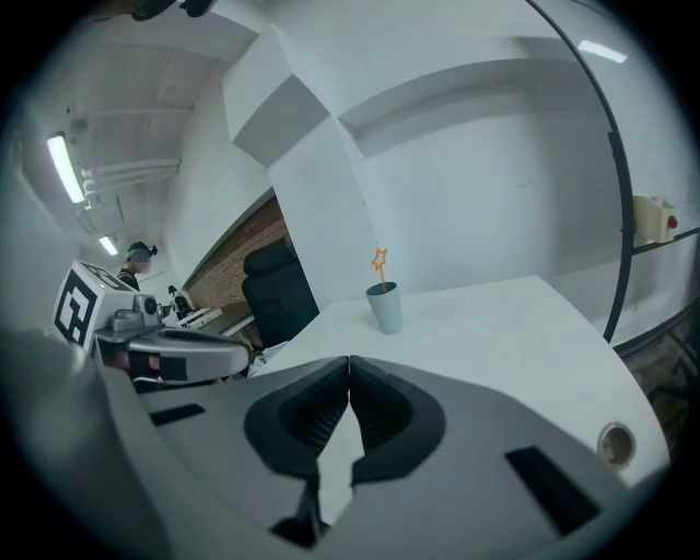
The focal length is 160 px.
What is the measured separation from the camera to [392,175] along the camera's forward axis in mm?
602

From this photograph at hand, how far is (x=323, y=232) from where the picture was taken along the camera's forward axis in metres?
0.646

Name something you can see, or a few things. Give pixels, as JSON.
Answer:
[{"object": "orange star stick", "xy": [380, 261]}]

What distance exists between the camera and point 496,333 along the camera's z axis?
261mm

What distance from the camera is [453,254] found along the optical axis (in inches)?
24.05

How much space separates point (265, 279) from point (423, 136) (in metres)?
1.068

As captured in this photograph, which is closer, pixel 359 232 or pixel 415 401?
pixel 415 401

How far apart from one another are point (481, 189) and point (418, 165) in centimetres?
25.8

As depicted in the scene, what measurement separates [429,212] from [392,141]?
330 millimetres

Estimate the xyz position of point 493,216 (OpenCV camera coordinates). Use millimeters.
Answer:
(539, -235, 486)

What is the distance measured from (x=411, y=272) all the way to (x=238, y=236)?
1.387 m

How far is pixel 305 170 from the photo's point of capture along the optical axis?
57.5 cm

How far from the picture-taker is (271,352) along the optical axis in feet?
2.805

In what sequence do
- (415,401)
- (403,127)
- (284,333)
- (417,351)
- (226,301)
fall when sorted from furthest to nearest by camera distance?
(226,301)
(284,333)
(403,127)
(417,351)
(415,401)

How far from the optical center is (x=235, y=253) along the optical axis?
53.67 inches

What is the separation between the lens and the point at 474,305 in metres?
0.370

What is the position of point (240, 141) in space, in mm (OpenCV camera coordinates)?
(-471, -582, 503)

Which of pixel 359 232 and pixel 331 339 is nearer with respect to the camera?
pixel 331 339
